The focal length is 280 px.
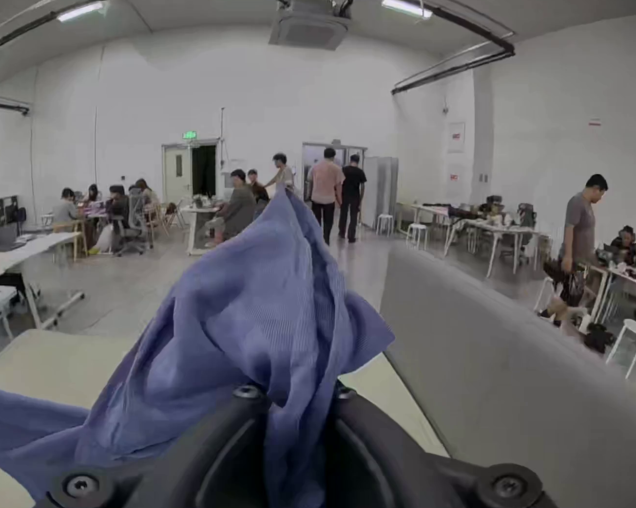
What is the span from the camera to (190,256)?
4053 millimetres

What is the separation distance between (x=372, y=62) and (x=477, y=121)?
3.212 m

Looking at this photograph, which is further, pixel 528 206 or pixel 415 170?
pixel 415 170

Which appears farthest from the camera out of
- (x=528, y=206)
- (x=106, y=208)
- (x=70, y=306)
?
(x=528, y=206)

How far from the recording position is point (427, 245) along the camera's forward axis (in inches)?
219.87

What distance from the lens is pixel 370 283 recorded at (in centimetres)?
352.5

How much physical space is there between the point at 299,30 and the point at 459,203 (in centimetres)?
602.4

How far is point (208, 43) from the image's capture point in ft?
17.176

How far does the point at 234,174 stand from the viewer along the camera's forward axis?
3906 millimetres

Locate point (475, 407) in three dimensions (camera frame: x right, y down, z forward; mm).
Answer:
(417, 391, 574)

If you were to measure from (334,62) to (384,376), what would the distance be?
747.4 cm

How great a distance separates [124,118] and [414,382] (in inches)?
306.62

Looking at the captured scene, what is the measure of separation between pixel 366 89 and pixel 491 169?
4.003m

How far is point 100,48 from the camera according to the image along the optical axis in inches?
172.29

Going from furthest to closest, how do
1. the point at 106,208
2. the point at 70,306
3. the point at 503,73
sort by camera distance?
1. the point at 503,73
2. the point at 106,208
3. the point at 70,306

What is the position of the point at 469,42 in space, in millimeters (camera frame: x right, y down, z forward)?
(4103, -5528, 5201)

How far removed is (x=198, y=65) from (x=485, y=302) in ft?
24.654

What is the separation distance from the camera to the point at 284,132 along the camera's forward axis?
21.089 ft

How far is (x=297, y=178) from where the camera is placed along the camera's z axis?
22.473 feet

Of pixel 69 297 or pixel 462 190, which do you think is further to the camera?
pixel 462 190

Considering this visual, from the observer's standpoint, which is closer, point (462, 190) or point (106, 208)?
point (106, 208)

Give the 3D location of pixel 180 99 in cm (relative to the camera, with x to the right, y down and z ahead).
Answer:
(-329.1, -382.8, 553.5)

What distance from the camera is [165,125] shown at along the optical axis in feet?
18.487
